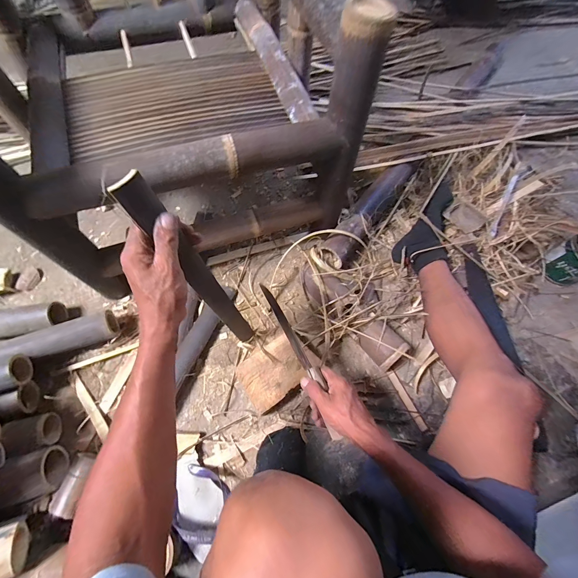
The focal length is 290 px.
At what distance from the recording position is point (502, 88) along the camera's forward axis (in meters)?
1.001

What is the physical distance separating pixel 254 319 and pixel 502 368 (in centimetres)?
51.2

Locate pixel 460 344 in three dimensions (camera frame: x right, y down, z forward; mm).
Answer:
(338, 110, 572)

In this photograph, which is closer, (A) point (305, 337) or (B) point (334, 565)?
(B) point (334, 565)

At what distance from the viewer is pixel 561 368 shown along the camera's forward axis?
0.665m

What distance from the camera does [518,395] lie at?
45.9 cm

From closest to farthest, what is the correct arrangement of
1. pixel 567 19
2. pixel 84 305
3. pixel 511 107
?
1. pixel 84 305
2. pixel 511 107
3. pixel 567 19

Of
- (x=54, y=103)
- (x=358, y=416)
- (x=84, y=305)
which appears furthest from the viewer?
(x=84, y=305)

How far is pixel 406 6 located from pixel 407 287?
4.526 feet

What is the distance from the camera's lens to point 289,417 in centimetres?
62.7

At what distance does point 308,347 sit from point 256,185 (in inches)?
20.75

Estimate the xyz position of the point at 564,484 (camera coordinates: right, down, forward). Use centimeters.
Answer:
(53.3, 37.9, 56.1)

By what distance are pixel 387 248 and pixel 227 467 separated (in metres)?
0.663

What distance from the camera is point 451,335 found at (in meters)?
0.589

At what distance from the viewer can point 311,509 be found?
0.636 feet

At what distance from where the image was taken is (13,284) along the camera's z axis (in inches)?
28.39

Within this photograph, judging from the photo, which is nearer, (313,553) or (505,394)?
(313,553)

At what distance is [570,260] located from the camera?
71.0 centimetres

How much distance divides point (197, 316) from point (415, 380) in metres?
0.529

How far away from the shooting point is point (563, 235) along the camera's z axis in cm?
74.7

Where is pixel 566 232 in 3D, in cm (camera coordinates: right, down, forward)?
(71.0, -14.4, 74.1)

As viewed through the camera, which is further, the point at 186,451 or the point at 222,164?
the point at 186,451

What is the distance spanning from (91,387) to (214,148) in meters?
0.567
